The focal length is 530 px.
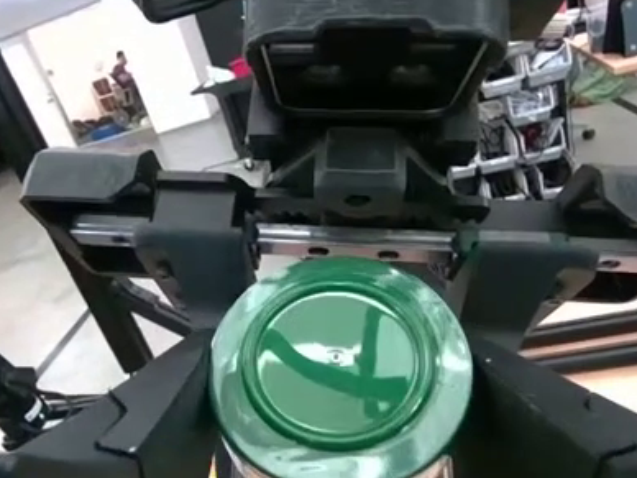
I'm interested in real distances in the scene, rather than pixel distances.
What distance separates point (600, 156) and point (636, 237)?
3.231 m

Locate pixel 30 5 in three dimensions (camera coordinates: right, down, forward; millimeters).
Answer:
(-2656, -2151, 4705)

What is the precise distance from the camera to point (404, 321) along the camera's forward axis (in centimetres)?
9.0

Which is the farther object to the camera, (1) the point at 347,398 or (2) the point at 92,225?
(2) the point at 92,225

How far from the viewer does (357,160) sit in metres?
0.139

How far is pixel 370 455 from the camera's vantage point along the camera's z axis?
0.255 feet

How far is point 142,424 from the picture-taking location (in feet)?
0.206

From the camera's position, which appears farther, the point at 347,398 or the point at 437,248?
the point at 437,248

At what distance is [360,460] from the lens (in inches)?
3.04

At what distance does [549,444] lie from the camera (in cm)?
7.0

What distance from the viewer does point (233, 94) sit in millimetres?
3869

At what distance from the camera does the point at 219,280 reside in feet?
0.473

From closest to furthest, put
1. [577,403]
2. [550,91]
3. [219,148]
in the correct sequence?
1. [577,403]
2. [550,91]
3. [219,148]

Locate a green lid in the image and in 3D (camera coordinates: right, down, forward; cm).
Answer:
(342, 368), at (0.4, 2.1, 8.5)

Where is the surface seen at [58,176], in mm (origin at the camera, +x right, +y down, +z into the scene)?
(-70, -17, 137)

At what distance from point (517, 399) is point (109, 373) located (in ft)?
8.383

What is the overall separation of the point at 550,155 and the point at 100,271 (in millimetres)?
2166
